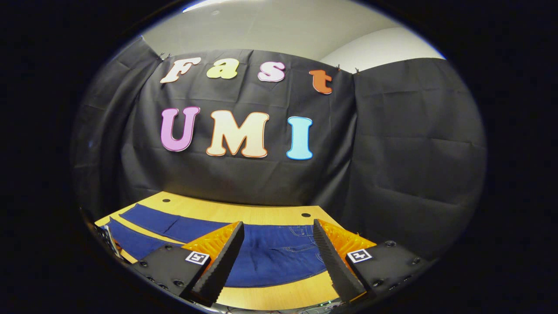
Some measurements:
1. How much distance lies between the black cloth wall at (392,152) and the spot at pixel (300,216), point to point? (in millimetres) Answer in JSON.
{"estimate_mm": 706}
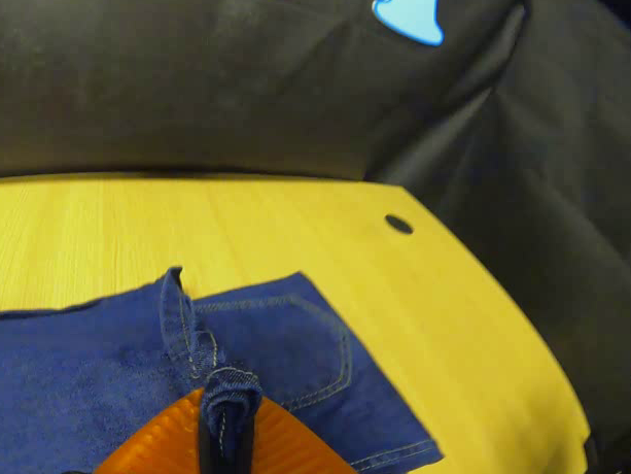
2. How much distance lies between the jeans at (29,404) and the spot at pixel (164,237), point to point? (in millimetres) Answer in JSON.
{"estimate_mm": 242}
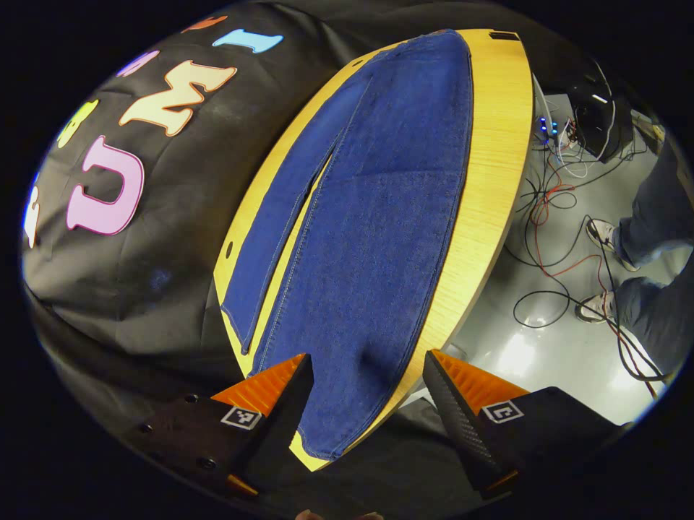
3. How much distance lies between the jeans at (363,238) and the wooden desk at (489,165), point to point? (in millimetres) Answer in JSON.
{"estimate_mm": 136}
